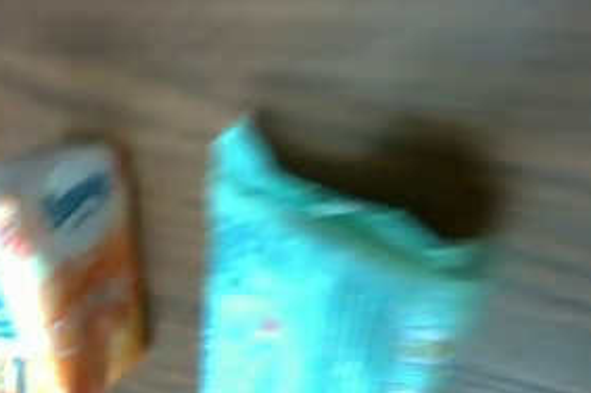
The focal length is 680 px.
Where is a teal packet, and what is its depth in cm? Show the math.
Position in the image: (343, 291)
Endpoints: (204, 306), (438, 379)
Span in the image = √((438 − 204)² + (379 − 306)²) = 245 px
Actual span ≈ 6.6 cm
Distance = focal length × actual span ÷ span in the image = 680 × 6.6 ÷ 245 = 18.3 cm
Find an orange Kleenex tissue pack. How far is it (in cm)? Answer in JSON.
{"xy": [44, 268], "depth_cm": 17.5}
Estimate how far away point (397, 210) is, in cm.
18.6
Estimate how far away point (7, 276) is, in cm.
17.2
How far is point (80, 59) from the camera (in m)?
0.199
